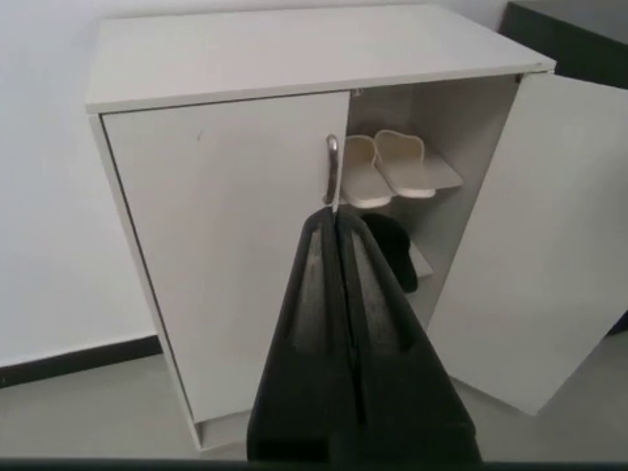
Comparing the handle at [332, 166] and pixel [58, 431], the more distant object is pixel [58, 431].
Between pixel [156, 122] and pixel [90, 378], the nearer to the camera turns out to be pixel [156, 122].
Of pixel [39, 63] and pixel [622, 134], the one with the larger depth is pixel [39, 63].
